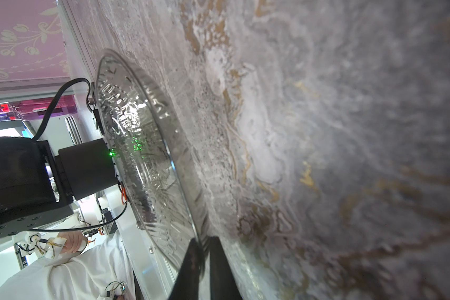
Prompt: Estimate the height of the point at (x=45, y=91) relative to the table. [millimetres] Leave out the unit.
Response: 62

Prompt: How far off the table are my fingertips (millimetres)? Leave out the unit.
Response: 17

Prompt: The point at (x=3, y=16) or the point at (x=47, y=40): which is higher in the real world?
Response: point at (x=3, y=16)

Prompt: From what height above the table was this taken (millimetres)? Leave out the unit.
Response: 56

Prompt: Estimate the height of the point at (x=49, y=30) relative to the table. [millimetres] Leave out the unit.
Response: 20

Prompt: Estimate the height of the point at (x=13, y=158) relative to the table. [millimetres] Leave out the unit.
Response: 98

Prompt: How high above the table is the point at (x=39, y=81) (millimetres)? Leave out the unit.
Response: 66

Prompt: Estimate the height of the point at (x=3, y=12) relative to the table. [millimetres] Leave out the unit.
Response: 77

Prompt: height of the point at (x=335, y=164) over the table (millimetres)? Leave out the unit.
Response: 0

